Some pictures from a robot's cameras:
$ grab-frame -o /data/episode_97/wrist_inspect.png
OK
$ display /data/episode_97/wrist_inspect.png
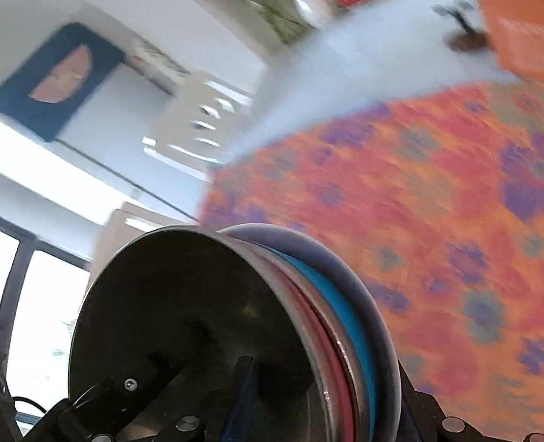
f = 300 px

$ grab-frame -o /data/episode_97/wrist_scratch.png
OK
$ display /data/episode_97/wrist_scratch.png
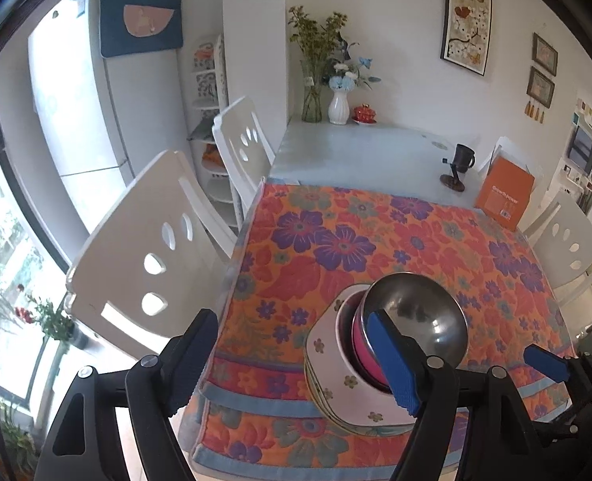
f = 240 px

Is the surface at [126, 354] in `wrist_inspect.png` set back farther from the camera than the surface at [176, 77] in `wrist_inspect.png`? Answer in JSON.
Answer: {"answer": false}
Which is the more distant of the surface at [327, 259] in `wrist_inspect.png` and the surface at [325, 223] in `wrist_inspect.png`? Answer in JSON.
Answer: {"answer": "surface at [325, 223] in `wrist_inspect.png`"}
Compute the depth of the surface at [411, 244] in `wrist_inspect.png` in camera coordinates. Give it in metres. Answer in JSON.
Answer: {"answer_m": 0.255}
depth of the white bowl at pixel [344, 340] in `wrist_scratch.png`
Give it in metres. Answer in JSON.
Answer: {"answer_m": 0.184}
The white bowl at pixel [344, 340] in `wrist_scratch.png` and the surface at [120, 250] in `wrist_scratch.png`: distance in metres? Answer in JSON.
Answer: {"answer_m": 0.266}
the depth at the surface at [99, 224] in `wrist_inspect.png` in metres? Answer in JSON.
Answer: {"answer_m": 1.346}
